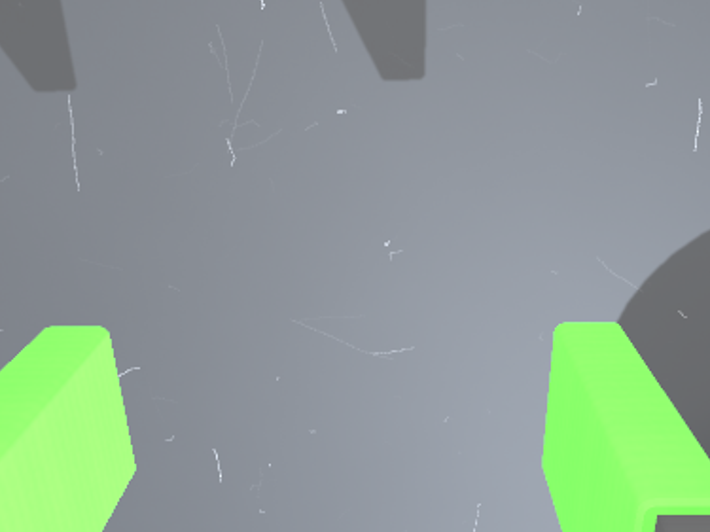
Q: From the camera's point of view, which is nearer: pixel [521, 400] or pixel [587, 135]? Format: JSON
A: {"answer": "pixel [587, 135]"}
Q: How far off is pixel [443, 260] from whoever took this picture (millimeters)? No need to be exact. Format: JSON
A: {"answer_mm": 149}
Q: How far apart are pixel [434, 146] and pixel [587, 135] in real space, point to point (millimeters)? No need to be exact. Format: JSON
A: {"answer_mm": 35}
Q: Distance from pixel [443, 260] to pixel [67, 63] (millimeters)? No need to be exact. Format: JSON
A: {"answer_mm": 95}
